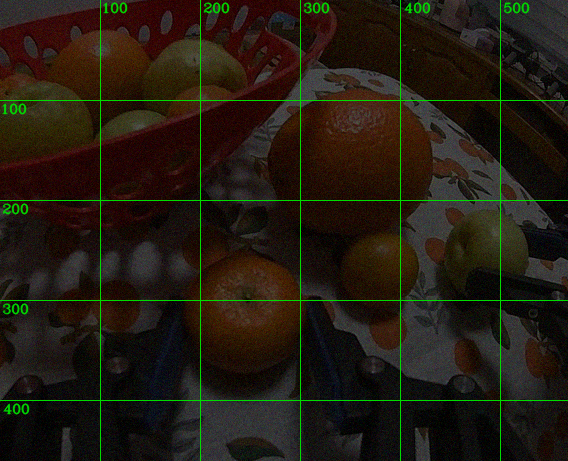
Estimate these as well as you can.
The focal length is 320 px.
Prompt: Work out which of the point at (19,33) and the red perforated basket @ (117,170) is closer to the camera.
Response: The red perforated basket @ (117,170)

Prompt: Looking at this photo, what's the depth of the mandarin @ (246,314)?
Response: 0.100m

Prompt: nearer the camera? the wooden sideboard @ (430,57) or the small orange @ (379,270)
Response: The small orange

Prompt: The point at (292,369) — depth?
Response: 0.124m

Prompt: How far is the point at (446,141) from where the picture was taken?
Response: 0.274m

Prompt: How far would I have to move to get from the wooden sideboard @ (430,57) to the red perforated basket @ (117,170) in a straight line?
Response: 1.412m

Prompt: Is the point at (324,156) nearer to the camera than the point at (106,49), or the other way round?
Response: The point at (324,156)

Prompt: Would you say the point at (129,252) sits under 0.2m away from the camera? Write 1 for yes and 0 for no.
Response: 1

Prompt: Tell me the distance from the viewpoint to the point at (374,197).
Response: 0.129m

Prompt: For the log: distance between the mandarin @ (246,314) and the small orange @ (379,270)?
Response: 0.062m

